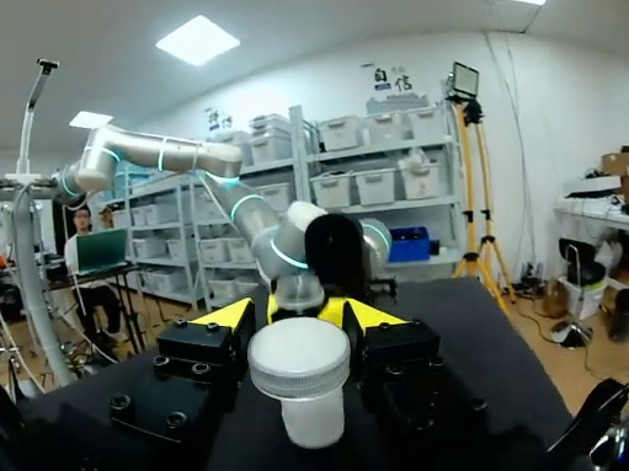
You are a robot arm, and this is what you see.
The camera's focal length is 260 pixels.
Tell me if the surface at (405, 231) is nearer to the camera than 1 m.
nope

camera to the surface at (436, 231) distance pls
Measure in metres. Number only.
2.07

Could you estimate how far the white cap at (298, 359) is from the camera? Measure in metres. Number only.
0.09

Looking at this photo, what's the depth of the surface at (219, 239)? Measure in metres. Number only.
2.07

Guess how far the surface at (246, 174) is from the lens. Measure in metres. Number only.
2.00

Tell me if the surface at (409, 260) is nearer to the camera than 1 m.
nope

How far does the camera sit from the surface at (236, 246)? Measure in metres. Number only.
2.01

I need to know: is the surface at (96, 320) over 1 m from the camera?
yep

